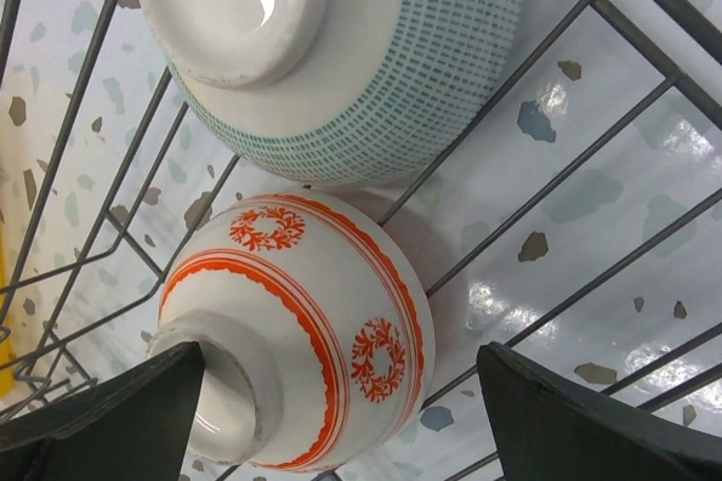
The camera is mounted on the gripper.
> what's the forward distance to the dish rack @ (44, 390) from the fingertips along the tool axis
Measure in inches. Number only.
3.4
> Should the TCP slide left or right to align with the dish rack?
left
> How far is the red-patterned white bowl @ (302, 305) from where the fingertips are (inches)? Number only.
1.0
